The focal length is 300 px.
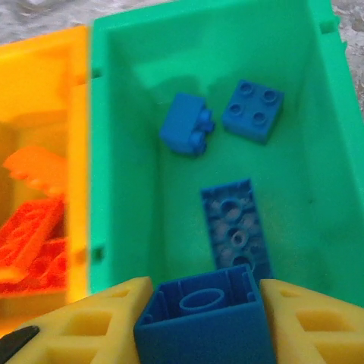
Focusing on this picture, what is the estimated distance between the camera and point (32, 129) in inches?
9.59

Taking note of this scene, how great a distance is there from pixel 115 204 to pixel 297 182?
0.117 m

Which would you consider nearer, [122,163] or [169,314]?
[169,314]

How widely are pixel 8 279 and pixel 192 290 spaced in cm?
13.0

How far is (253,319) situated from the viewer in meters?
0.068

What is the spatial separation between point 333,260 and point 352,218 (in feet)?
0.147

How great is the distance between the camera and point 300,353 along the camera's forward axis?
0.052 m

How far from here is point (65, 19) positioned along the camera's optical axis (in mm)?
278

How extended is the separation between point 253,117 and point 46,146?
16.3cm

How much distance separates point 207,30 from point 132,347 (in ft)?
0.497

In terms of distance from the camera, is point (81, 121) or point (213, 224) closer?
point (81, 121)

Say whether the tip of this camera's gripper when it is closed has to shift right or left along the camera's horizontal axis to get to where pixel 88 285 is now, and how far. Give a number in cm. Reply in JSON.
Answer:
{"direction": "left", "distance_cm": 4.6}

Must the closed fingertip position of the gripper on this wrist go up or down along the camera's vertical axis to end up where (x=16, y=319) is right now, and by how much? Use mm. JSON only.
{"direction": "down", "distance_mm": 50}

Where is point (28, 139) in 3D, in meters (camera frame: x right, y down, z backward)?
(-0.123, -0.034, -0.247)

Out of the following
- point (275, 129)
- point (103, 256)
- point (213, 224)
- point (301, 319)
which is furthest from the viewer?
point (275, 129)

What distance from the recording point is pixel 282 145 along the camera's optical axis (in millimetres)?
194

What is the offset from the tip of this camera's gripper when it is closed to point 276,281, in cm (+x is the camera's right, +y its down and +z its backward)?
(2.0, -0.6, 0.8)

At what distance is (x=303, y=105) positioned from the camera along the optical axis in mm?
172

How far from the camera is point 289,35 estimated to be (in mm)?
155

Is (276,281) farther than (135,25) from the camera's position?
No

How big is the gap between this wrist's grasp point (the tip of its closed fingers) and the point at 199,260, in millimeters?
98

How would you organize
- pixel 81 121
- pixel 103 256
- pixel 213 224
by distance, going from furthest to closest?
pixel 213 224 > pixel 81 121 > pixel 103 256

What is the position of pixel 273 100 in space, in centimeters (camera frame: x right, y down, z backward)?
(5.6, -5.0, -17.9)

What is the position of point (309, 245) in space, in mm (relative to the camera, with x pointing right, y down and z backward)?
(78, 39, -176)

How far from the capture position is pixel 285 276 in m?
0.175

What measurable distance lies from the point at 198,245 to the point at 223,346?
123 mm

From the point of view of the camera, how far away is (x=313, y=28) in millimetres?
130
